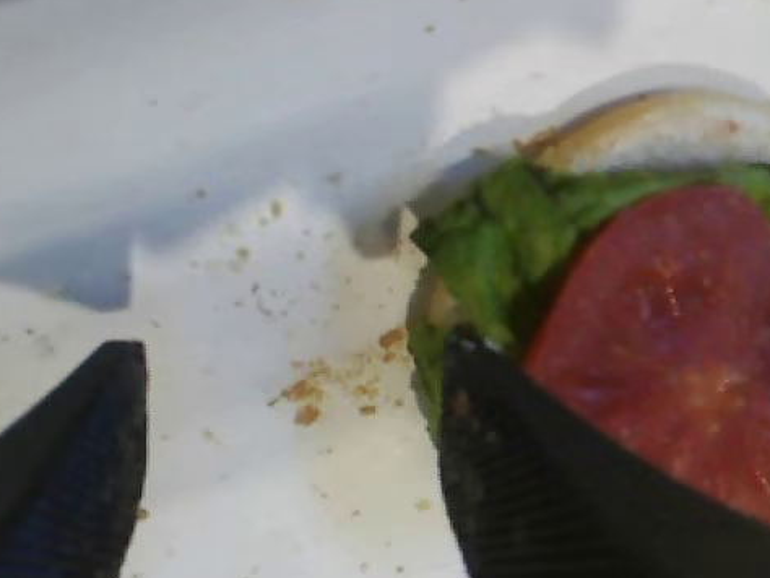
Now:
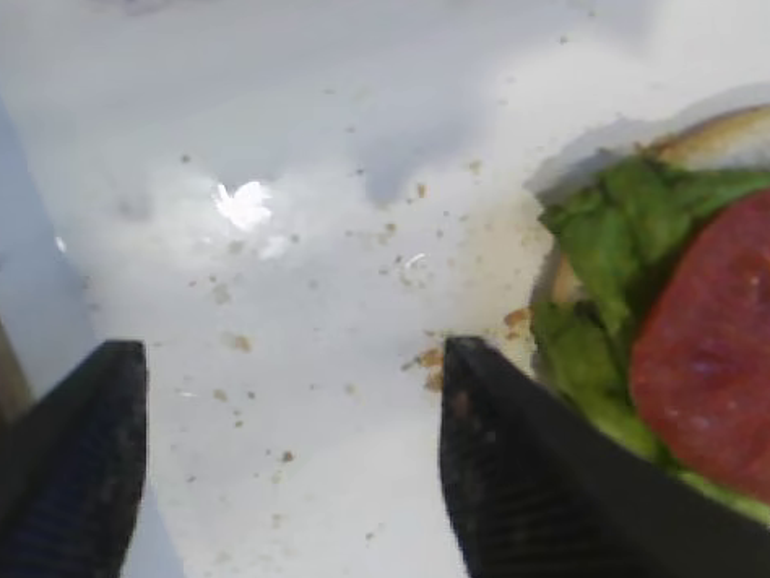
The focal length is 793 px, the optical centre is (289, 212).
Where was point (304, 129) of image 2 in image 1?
[126, 148]
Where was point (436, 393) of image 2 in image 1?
[310, 426]
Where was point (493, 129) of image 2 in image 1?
[353, 134]
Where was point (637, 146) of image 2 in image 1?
[516, 144]
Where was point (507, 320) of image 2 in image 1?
[382, 341]
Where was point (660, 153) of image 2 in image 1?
[541, 152]
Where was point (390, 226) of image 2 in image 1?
[242, 252]
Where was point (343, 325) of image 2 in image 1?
[197, 366]
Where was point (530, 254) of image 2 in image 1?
[404, 269]
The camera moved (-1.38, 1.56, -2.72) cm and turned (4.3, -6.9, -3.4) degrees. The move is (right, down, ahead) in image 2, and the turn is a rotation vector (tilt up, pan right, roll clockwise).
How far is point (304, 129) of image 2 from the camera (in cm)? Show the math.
Same point in image 1: (126, 148)
Lens distortion: small
Corrected for the turn = (126, 148) rotated by (-4.3, 6.9, 3.4) degrees = (226, 202)
Disparity in x = 226 - 304 = -78 px
Pixels from centre = 226 - 289 = -63 px
Depth = (focal length * move right - pixels from centre * move ahead) / disparity = (793 * (-1.38) - (-63) * (-2.72)) / (-78) = (-1094.34 - 171.36) / (-78) = -1265.7 / (-78) = 16.2 cm
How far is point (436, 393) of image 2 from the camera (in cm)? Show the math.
Same point in image 1: (310, 426)
Lens distortion: small
Corrected for the turn = (310, 426) rotated by (-4.3, 6.9, 3.4) degrees = (393, 498)
Disparity in y = 498 - 393 = 105 px
Pixels from centre = 498 - 212 = 286 px
Depth = (focal length * move down - pixels from centre * move ahead) / disparity = (793 * 1.56 - 286 * (-2.72)) / 105 = (1237.08 - (-777.92)) / 105 = 2015 / 105 = 19.2 cm
